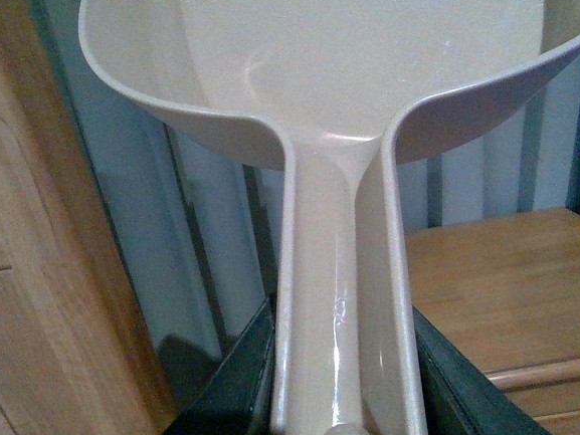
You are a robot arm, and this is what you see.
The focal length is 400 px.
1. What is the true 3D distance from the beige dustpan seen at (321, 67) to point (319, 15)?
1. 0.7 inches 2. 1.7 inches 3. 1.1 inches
3
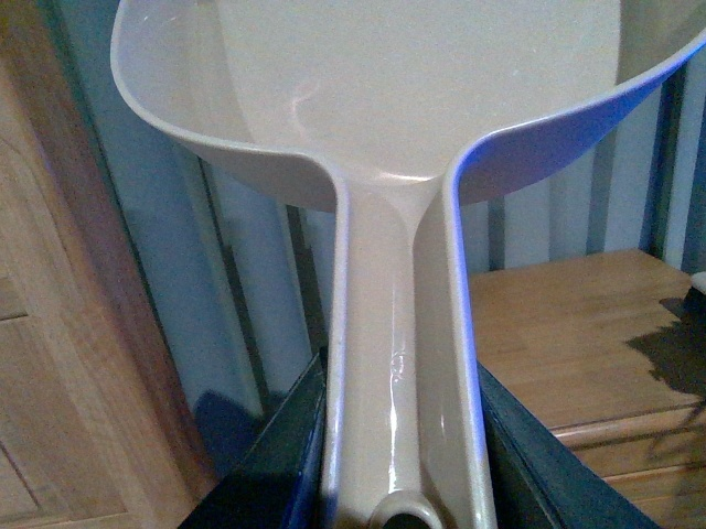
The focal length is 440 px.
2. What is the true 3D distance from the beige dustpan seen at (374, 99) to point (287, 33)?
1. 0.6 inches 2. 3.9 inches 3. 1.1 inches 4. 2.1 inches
4
